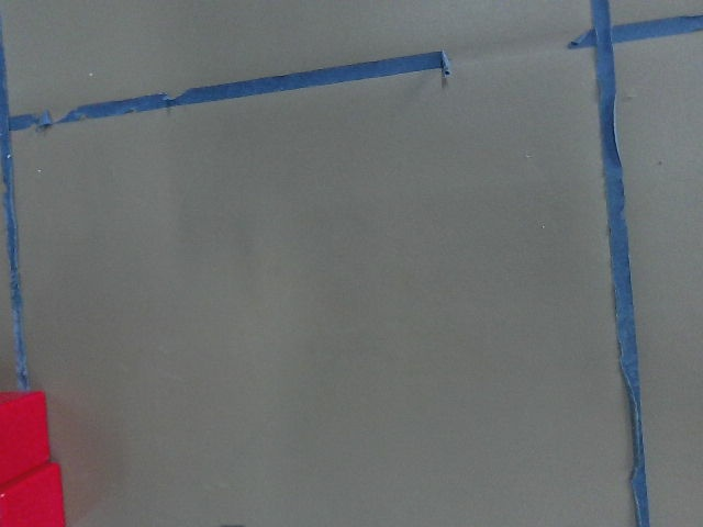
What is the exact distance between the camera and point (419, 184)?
12.28 inches

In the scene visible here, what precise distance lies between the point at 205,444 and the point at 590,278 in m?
0.264

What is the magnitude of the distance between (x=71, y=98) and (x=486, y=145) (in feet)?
0.923

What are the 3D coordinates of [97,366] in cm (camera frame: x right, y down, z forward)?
(-17.6, 7.2, 34.9)

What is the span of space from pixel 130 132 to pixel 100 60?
5.5cm

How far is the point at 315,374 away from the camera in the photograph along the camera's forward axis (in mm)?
324

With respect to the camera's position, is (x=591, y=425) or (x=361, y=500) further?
(x=361, y=500)

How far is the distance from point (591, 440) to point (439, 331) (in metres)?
0.107

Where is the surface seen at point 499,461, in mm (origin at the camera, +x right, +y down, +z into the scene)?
(88, 120, 306)

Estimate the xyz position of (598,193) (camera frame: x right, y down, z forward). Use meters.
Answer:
(0.142, -0.040, 0.295)

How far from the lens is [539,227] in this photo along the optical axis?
0.986 ft

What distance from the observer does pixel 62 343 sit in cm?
35.3

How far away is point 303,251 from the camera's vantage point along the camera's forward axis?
0.324 metres

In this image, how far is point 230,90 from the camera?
332 mm

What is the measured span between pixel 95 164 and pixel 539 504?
360 millimetres

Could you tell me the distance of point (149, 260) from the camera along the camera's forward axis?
342mm

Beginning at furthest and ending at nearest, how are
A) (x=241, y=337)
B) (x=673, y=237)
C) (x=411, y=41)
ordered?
(x=241, y=337), (x=411, y=41), (x=673, y=237)

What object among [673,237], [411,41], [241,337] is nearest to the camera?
[673,237]

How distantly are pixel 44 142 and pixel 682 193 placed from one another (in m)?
0.411

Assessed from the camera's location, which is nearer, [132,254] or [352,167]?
[352,167]

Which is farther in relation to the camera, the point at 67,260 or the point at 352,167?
the point at 67,260

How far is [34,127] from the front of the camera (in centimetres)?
35.5

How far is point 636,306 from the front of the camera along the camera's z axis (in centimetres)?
29.2
